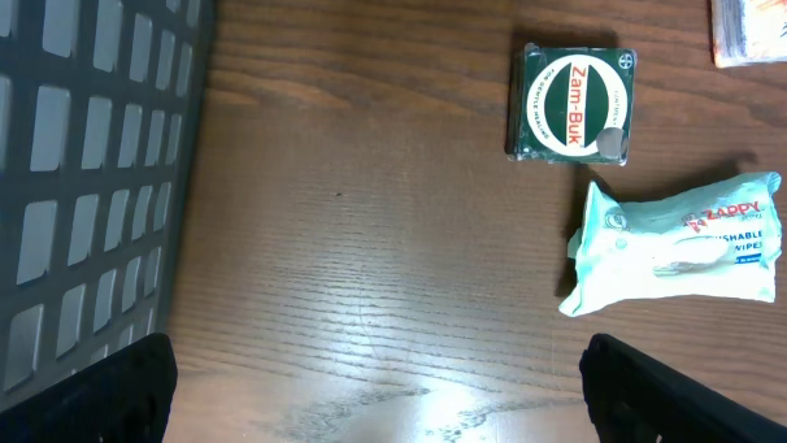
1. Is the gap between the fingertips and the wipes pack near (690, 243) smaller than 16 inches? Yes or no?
Yes.
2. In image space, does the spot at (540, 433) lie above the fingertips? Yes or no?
No.
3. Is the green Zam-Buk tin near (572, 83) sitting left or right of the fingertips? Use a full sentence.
To grasp the green Zam-Buk tin near (572, 83), the jaws have to slide right.
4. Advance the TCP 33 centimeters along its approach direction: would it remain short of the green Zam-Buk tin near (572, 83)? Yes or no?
No.
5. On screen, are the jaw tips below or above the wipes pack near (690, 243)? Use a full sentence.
In the picture, the jaw tips are below the wipes pack near (690, 243).
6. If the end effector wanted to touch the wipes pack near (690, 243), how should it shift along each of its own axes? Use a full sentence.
Measured from the fingertips in the end effector's frame, the wipes pack near (690, 243) lies 6.7 inches right, 1.7 inches down and 4.9 inches forward.
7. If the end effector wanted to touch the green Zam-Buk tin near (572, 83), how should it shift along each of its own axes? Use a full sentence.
The hand-frame displacement from the fingertips to the green Zam-Buk tin near (572, 83) is 4.3 inches right, 1.3 inches up and 6.6 inches forward.
